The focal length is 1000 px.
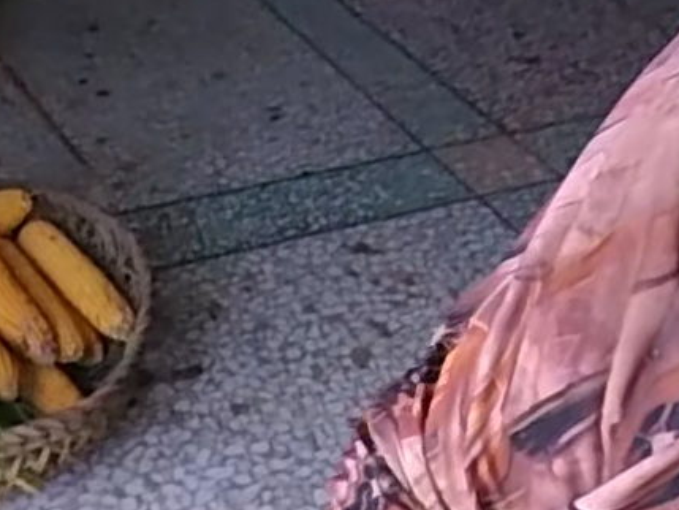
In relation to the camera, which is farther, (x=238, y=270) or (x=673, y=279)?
(x=238, y=270)

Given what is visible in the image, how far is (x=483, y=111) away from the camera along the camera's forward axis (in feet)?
6.25

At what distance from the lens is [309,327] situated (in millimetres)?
1298

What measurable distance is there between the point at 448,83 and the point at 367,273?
71.2cm

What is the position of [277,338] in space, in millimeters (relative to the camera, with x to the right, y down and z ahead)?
(-79, 106, 1272)

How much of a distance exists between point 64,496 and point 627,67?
5.237ft

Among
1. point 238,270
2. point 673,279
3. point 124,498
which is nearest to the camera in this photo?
point 673,279

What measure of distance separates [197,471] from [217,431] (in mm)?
66

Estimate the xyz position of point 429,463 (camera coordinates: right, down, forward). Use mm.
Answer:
(33, 77, 378)

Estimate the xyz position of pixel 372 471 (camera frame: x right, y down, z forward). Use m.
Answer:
(0.013, 0.086, 0.402)

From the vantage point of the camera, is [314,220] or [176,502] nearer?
[176,502]

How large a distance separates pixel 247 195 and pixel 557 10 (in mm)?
1188

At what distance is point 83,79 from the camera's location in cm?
178.4

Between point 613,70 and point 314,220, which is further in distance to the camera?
point 613,70

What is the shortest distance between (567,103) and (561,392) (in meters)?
1.74

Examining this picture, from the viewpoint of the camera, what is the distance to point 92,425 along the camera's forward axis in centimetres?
95.0

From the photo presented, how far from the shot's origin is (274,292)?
1.36 meters

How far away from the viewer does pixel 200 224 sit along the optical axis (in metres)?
1.47

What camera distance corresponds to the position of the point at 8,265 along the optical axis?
3.604 feet

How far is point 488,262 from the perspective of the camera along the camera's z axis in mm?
1477

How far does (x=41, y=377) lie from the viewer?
1.04m

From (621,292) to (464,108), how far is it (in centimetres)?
166.5

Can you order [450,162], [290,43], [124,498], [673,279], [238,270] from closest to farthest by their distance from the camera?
[673,279] → [124,498] → [238,270] → [450,162] → [290,43]
